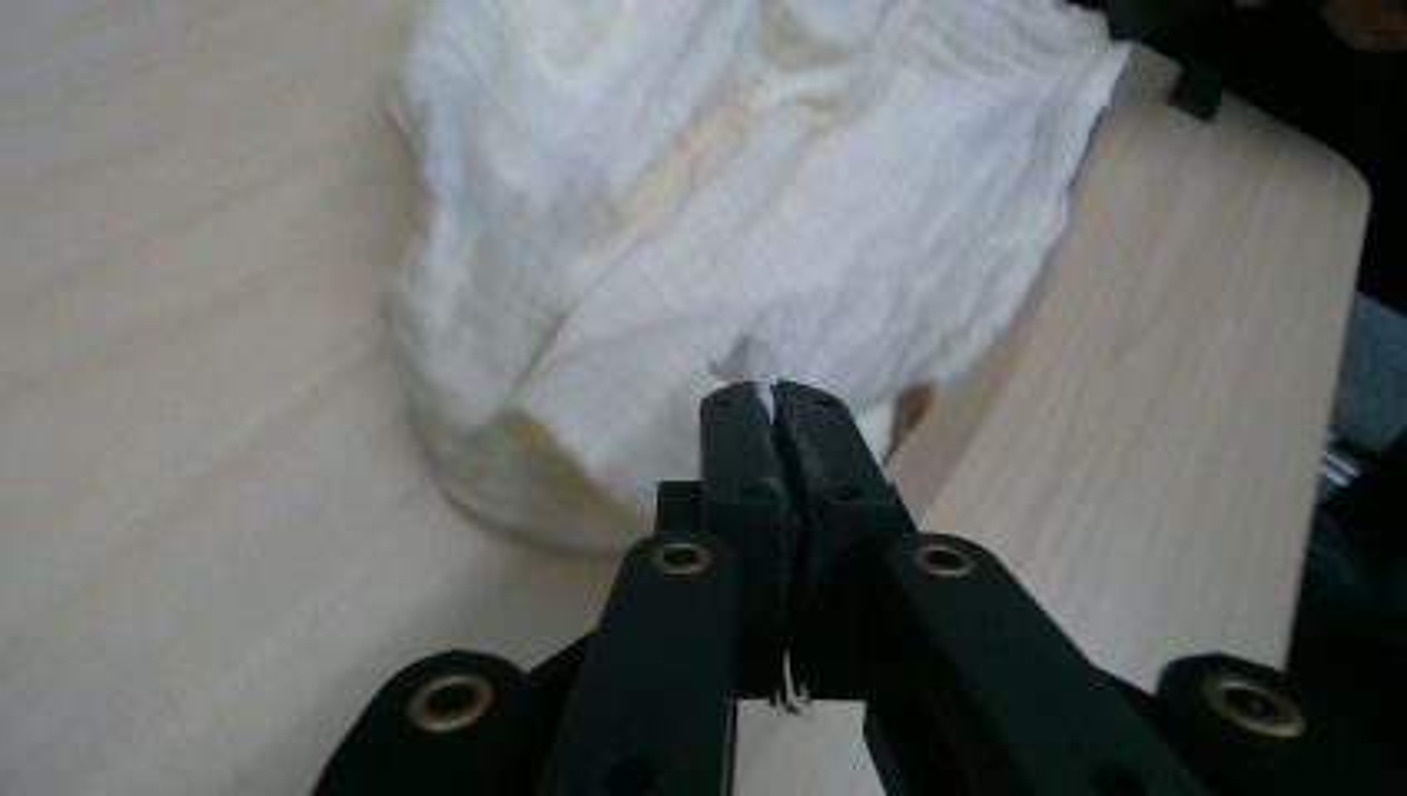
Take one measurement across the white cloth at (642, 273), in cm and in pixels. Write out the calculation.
Physical span: about 18.2 cm
Endpoints: (403, 273), (1033, 273)
Span in pixels = 1033 - 403 = 630 px
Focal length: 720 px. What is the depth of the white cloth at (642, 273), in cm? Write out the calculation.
Depth = focal length * physical span / span in pixels = 720 * 18.2 / 630 = 20.8 cm
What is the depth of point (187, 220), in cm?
18.3
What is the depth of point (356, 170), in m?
0.203
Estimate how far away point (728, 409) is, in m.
0.115
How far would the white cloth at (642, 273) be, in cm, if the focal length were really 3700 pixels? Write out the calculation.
Depth = focal length * physical span / span in pixels = 3700 * 18.2 / 630 = 106.9 cm
